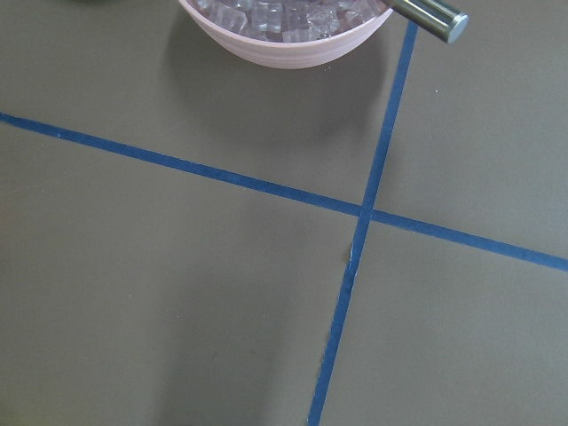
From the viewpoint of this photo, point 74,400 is 344 mm away.
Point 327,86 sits 377 mm from the camera.
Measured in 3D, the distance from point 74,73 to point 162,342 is 262 mm.
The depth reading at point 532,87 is 371 mm.
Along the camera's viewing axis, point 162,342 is 349 mm out.
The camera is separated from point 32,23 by 396 mm.
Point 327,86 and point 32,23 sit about 293 mm from each other.
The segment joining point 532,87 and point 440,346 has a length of 246 mm.
